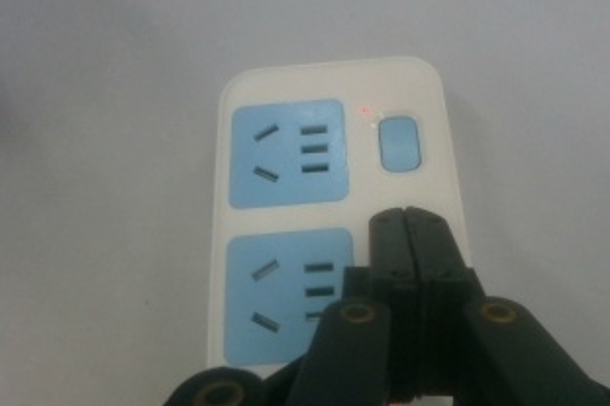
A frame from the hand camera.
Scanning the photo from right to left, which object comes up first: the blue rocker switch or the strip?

the blue rocker switch

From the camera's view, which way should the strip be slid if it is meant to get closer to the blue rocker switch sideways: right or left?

right

